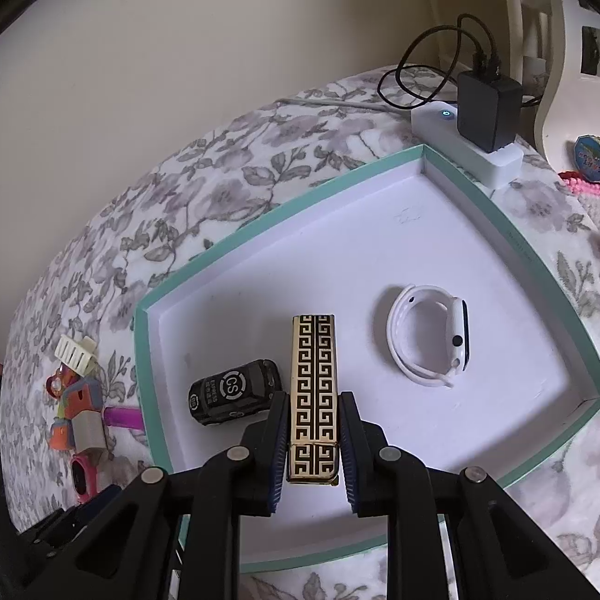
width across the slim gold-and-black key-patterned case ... 2.0 cm.
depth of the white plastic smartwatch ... 16.2 cm.
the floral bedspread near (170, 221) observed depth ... 30.3 cm.
